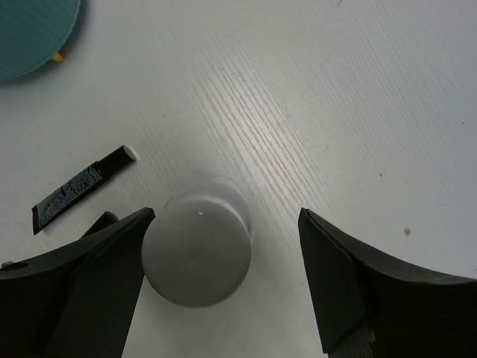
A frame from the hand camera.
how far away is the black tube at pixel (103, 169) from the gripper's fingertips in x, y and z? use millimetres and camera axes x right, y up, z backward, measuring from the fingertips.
(-101, 27, -81)
